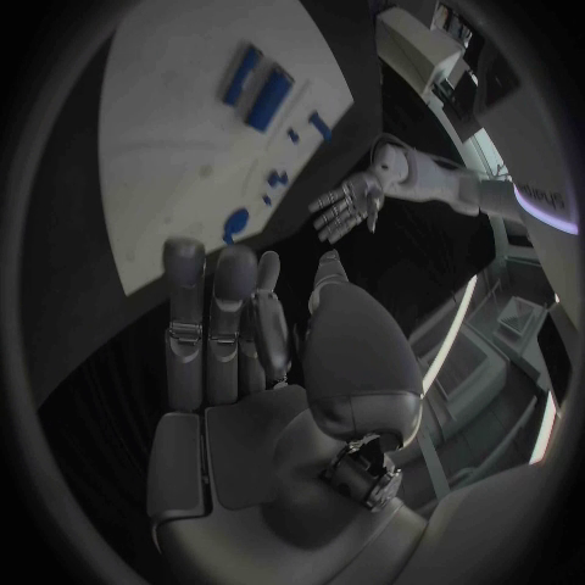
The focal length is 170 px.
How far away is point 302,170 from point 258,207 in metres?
0.137

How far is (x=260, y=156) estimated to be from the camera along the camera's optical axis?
232mm

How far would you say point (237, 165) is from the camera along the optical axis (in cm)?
21.4

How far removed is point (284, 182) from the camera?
318 mm

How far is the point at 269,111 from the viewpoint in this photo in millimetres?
139

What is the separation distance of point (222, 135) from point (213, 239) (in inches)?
7.91

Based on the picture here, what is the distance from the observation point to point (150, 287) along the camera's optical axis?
25.9 centimetres

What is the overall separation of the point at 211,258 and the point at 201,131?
287 millimetres

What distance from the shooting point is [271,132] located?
0.202 m

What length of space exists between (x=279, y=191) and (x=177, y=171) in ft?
0.922

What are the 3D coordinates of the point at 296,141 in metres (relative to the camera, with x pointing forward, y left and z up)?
(0.222, -0.013, 0.194)

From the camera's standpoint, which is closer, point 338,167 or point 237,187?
point 237,187

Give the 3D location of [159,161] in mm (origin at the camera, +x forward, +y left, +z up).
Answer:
(112, 129, 104)

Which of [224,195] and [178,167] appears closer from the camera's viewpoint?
[178,167]

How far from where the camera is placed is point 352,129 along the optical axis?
0.345m

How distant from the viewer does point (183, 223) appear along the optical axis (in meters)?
0.210

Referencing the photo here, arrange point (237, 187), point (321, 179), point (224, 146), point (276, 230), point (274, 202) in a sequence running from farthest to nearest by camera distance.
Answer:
1. point (276, 230)
2. point (321, 179)
3. point (274, 202)
4. point (237, 187)
5. point (224, 146)

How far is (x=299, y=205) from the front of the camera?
1.839 feet

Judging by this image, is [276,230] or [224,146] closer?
[224,146]

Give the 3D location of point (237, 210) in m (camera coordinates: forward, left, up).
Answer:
(0.311, 0.106, 0.135)

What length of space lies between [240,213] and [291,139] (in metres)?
0.156

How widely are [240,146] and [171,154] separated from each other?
101 mm

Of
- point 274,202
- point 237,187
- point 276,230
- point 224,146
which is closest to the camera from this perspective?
point 224,146
